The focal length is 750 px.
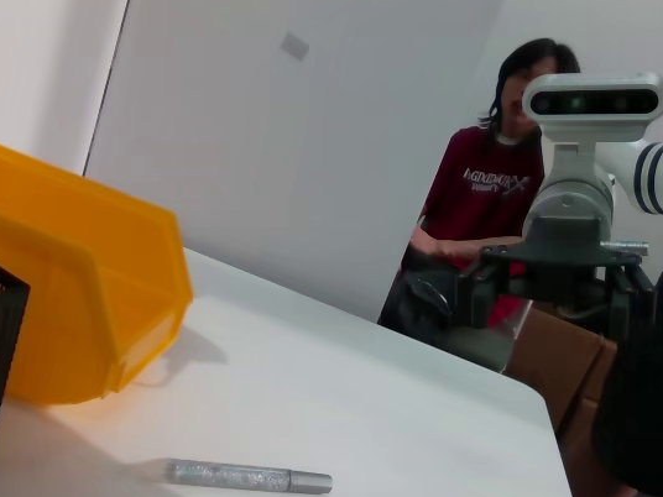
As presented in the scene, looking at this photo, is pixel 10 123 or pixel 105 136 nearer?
pixel 10 123

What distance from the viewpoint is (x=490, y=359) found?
2.178 metres

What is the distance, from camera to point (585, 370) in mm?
2848

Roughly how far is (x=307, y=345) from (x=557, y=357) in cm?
229.4

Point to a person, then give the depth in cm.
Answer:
(495, 194), 222.0 cm

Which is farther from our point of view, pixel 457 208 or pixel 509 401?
pixel 457 208

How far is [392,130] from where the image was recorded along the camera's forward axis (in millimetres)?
849

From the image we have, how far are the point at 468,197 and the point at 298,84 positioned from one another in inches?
58.54

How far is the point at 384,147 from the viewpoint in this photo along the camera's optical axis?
0.855 metres

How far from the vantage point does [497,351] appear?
86.40 inches

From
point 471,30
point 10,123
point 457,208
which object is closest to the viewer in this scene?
point 10,123

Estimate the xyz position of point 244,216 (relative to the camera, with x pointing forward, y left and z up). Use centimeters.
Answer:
(89.4, 10.4, 3.8)

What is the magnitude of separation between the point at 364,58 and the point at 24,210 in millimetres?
414

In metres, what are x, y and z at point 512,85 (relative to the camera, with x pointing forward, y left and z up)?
(2.111, -0.496, 0.447)

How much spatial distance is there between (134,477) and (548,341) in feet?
8.409

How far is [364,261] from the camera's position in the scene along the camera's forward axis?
0.891 metres

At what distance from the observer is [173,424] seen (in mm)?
524

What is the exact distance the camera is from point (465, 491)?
586mm
